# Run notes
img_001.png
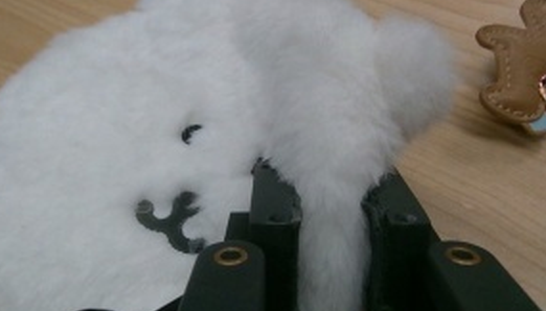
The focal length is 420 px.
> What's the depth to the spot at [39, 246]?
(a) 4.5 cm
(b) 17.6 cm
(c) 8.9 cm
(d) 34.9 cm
c
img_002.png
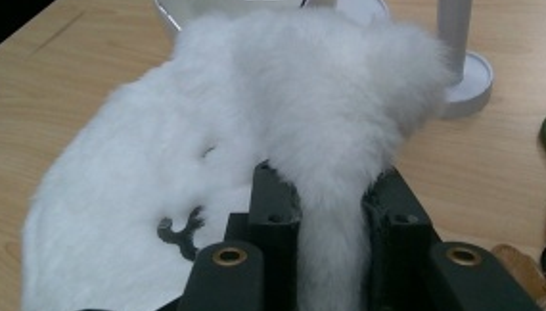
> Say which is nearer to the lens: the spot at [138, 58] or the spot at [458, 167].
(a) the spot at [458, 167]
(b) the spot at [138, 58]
a
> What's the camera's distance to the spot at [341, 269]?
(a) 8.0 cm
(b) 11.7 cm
a
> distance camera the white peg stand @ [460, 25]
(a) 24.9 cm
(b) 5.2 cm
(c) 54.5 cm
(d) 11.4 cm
a
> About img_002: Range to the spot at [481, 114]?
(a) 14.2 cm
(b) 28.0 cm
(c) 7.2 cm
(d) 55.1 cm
b
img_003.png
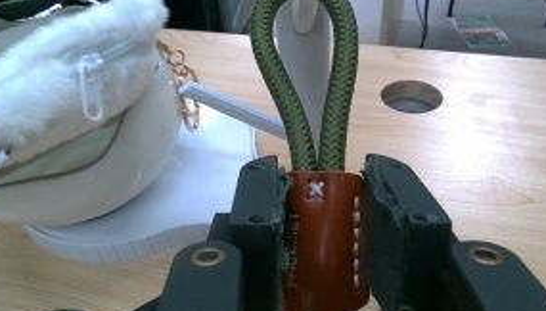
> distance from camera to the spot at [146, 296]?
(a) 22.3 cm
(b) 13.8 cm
a
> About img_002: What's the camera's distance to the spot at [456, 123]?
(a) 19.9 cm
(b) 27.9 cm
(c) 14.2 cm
b
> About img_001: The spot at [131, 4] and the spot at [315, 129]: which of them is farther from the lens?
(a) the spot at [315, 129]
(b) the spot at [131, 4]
b
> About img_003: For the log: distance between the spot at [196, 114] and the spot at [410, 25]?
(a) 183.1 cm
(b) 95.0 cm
a
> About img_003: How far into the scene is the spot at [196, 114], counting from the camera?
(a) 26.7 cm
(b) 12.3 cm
a
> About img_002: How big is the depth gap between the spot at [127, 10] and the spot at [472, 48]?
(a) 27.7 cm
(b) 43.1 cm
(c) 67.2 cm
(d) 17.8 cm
d
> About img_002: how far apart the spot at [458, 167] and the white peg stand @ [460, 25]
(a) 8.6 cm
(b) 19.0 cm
a
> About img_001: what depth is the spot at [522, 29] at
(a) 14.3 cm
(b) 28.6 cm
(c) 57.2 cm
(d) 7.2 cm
a
